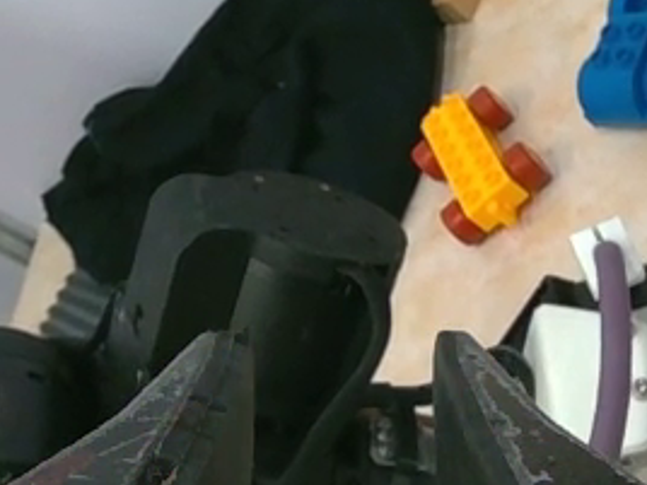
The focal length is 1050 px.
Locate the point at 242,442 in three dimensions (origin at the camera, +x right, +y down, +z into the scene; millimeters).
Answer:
(-10, 26, 137)

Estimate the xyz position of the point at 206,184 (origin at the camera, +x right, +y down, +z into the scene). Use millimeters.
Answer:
(-31, -15, 277)

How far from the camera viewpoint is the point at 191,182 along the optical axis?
11.02 inches

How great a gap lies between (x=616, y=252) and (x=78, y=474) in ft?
0.686

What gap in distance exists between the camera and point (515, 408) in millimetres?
110

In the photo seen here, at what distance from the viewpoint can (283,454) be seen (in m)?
0.301

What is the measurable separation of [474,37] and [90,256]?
417 millimetres

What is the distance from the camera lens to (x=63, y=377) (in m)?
0.303

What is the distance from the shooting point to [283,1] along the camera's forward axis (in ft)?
2.666

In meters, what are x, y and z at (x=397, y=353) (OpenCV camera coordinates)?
(0.043, 0.063, 0.603)

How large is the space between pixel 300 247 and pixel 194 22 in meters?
0.640

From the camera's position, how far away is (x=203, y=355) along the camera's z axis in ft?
0.423

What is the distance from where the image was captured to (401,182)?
665 mm

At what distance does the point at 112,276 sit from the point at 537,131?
416mm

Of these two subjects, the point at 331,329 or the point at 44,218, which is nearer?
the point at 331,329

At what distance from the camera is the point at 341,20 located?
75.1 cm

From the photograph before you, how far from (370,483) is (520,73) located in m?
0.392

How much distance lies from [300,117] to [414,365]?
234mm

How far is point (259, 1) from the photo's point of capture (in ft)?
2.695
